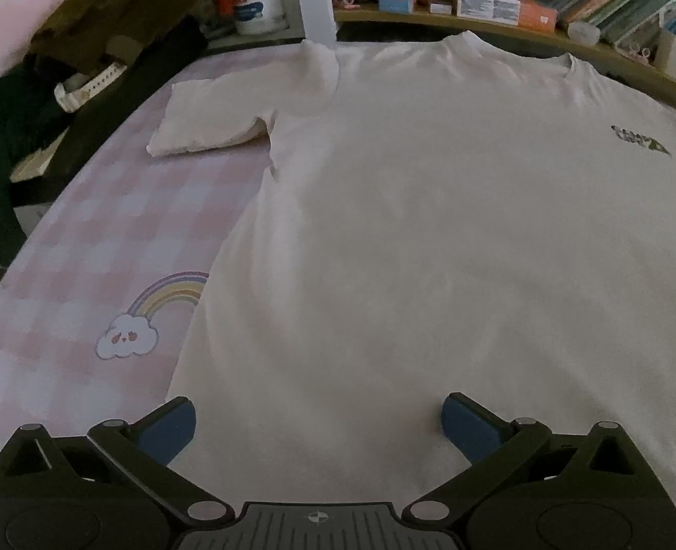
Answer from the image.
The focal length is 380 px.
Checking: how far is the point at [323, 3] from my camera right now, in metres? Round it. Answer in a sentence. Relative to the camera, the point at [323, 3] sits at a depth of 0.41 metres.
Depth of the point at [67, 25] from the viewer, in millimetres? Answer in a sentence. From where the picture was taken, the point at [67, 25] is about 288 millimetres away.
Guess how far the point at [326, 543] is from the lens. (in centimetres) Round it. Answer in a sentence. The point at [326, 543] sits 5 centimetres from the camera.
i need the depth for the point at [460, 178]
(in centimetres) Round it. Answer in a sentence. Measured from the camera, the point at [460, 178] is 24 centimetres away.
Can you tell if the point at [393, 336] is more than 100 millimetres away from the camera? Yes.
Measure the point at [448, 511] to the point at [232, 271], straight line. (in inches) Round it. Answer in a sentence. The point at [232, 271] lies at a distance from the point at [448, 511] of about 7 inches.
